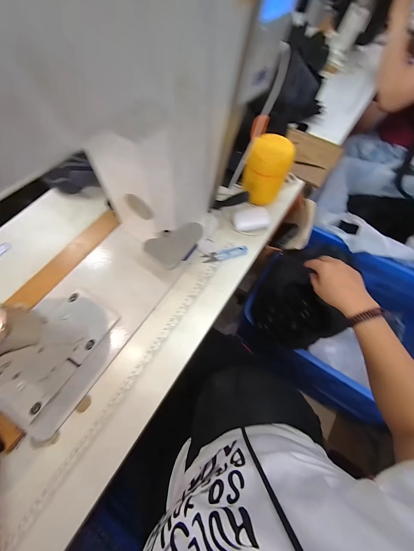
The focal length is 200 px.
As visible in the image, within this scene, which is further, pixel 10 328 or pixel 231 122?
pixel 231 122

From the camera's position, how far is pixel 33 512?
274 mm

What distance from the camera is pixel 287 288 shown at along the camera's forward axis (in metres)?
0.39

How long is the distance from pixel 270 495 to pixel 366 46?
1.33m

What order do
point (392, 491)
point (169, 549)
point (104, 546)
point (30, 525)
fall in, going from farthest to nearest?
point (104, 546) → point (30, 525) → point (169, 549) → point (392, 491)

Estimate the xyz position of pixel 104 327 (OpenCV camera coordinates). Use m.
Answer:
(-0.188, 0.095, 0.370)

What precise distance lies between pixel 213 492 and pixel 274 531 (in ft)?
0.24

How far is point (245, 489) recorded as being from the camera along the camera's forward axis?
0.20m

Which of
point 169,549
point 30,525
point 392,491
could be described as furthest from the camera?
point 30,525

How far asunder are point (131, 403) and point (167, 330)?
127 mm

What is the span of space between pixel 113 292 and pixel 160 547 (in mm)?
346

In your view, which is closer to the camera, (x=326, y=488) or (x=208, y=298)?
(x=326, y=488)

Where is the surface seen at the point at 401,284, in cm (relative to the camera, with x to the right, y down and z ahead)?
(70.3, 3.4, 72.6)

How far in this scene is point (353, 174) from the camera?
32.85 inches

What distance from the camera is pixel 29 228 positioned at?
1.569 feet

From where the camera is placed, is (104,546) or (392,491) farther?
(104,546)

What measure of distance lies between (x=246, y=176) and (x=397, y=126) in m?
0.74

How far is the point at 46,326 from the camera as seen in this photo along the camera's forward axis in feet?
0.86

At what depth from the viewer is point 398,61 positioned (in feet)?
1.98

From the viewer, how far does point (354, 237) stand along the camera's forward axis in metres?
0.62

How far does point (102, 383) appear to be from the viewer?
341 millimetres

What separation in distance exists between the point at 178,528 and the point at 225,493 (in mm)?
56

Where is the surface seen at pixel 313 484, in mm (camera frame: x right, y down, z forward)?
(99, 195, 187)
